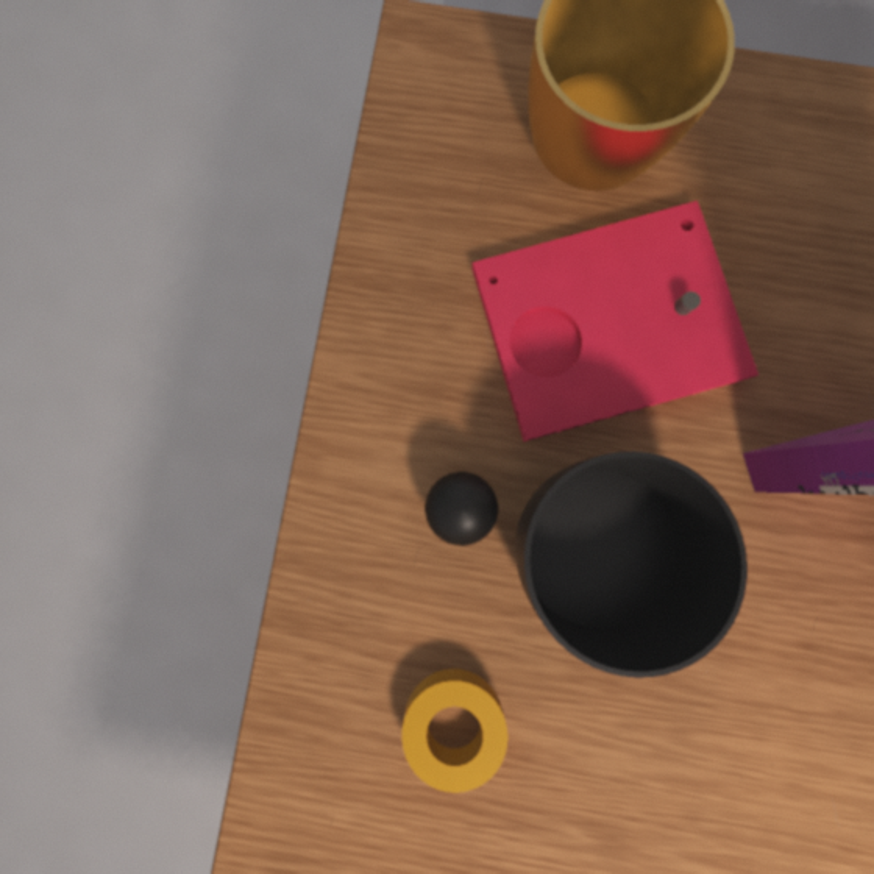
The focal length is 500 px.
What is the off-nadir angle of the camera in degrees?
6
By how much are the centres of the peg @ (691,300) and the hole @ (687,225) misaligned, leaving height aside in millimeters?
54
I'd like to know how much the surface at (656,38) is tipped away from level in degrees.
81
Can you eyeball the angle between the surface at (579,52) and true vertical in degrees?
13
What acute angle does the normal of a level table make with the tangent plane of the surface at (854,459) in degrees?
0
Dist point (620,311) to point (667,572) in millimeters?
162
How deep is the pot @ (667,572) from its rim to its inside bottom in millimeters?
59
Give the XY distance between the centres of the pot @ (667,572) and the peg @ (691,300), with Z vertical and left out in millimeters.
159
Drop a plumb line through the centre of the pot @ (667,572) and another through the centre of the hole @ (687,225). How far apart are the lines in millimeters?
211
